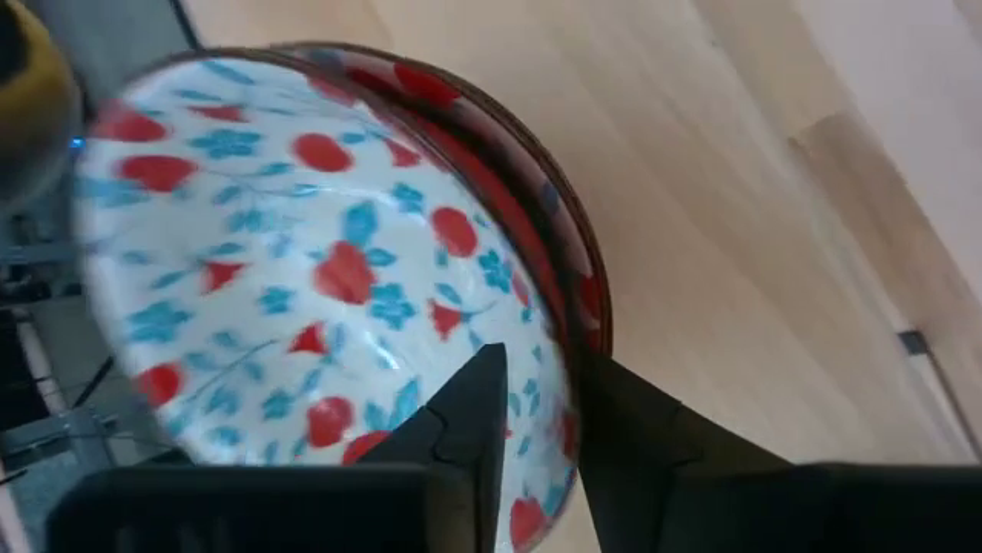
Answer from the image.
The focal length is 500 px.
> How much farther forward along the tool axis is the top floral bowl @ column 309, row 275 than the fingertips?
1.5 in from the fingertips.
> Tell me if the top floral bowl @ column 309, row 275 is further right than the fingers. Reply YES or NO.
NO
